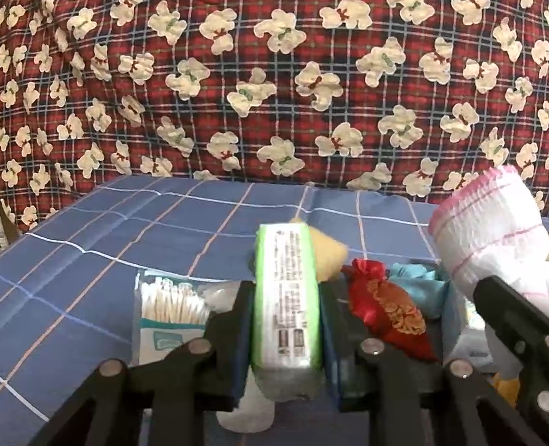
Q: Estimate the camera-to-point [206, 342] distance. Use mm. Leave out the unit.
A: 82
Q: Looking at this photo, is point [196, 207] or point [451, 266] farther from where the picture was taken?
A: point [196, 207]
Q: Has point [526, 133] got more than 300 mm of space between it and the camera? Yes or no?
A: Yes.
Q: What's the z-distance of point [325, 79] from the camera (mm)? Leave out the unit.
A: 397
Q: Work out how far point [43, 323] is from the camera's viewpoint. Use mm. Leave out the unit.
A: 189
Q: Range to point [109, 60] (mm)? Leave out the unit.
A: 411
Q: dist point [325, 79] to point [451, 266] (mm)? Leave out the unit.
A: 365
